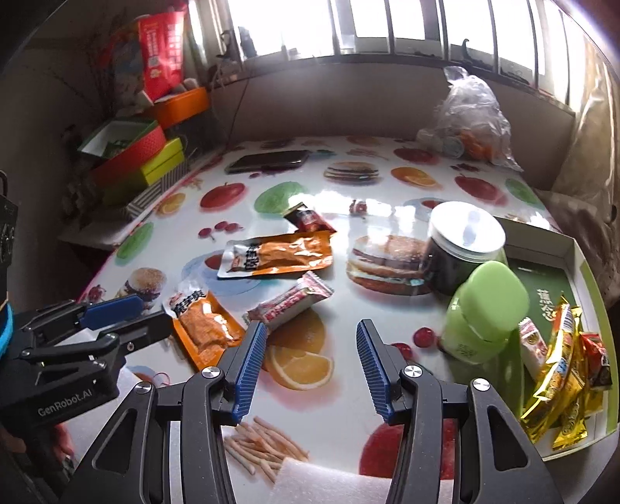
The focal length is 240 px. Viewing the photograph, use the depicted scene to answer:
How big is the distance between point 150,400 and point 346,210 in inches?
11.12

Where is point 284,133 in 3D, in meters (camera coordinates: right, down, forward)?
(-0.068, -0.358, 0.586)

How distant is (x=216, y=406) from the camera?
0.210 ft

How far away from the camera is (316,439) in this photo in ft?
0.420

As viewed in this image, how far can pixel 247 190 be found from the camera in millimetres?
376

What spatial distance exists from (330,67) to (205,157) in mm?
416

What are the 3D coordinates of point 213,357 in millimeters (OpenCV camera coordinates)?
(-79, 78, 177)

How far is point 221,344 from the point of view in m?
0.185

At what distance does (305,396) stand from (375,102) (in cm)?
61.0

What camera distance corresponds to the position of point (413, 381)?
70mm

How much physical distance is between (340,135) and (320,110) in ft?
0.286

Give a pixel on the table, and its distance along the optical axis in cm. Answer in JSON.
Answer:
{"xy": [388, 186], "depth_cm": 32.9}

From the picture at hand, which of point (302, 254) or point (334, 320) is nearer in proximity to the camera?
point (334, 320)

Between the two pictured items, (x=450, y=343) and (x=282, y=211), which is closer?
(x=450, y=343)

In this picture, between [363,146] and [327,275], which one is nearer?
[327,275]

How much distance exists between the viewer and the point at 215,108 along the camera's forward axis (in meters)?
0.561

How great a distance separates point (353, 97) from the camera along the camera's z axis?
0.482 meters

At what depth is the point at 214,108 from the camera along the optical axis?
1.843 feet
